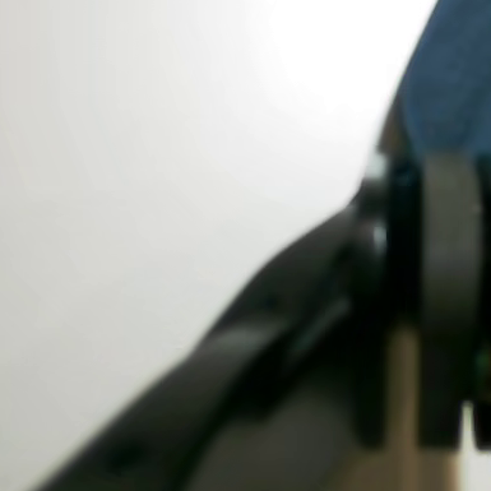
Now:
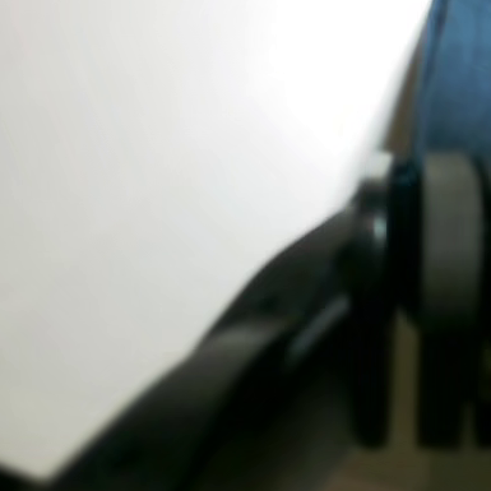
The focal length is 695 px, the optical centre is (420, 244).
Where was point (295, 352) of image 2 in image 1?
on the gripper
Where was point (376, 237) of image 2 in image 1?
on the gripper
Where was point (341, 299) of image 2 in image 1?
on the gripper
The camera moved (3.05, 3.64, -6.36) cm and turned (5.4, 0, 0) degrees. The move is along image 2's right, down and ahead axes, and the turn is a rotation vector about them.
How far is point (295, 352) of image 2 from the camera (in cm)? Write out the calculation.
In image 1: it moves with the camera, so can't triangulate
Depth ≈ 8.0 cm
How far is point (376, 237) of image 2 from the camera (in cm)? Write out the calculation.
In image 1: it moves with the camera, so can't triangulate
Depth ≈ 10.2 cm
